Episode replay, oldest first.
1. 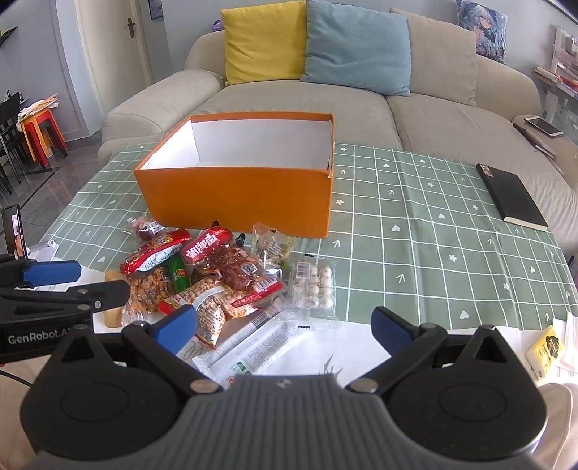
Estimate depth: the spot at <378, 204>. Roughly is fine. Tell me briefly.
18 inches, roughly.
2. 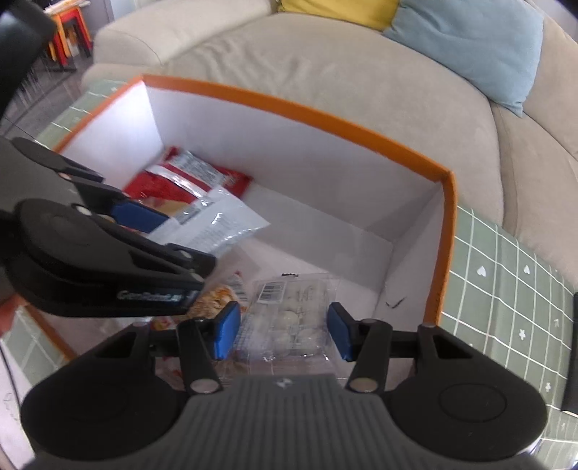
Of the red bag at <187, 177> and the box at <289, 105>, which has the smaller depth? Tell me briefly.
Closer: the box
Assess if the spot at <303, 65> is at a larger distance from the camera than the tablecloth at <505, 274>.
yep
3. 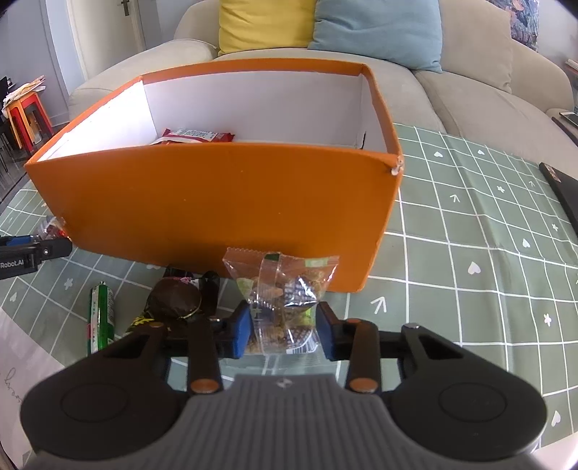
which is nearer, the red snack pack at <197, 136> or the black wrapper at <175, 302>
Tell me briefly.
The black wrapper is the nearer one.
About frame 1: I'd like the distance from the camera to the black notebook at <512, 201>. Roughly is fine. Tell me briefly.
Looks like 17 inches.
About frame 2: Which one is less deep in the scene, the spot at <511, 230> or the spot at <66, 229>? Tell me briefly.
The spot at <66, 229> sits closer.
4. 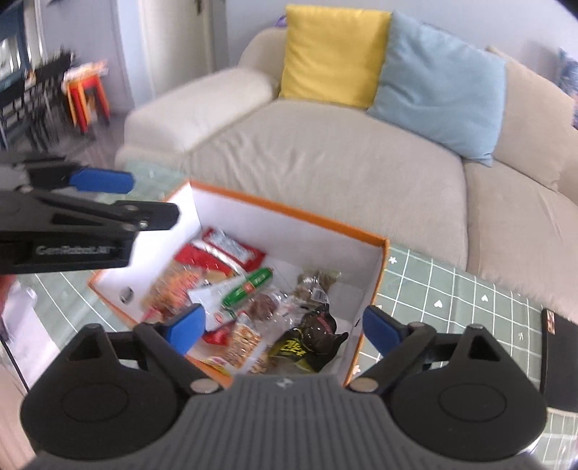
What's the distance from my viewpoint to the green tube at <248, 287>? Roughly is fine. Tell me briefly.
Approximately 14 inches.
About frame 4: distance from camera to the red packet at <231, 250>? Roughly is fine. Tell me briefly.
Maybe 16 inches.
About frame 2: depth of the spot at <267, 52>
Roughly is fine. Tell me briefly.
I'd say 17 inches.
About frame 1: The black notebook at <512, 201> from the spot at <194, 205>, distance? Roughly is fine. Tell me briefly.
roughly 25 inches
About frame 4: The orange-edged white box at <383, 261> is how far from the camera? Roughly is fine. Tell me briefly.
It's 11 inches away.
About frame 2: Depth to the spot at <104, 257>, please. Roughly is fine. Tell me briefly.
The camera is 3 inches from the spot at <104, 257>.
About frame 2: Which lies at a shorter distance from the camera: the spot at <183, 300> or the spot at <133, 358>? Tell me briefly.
The spot at <133, 358>, I think.
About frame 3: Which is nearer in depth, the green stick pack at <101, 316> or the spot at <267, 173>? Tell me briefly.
The spot at <267, 173>, I think.
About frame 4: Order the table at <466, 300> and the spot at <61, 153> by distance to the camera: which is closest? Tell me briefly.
The closer one is the table at <466, 300>.
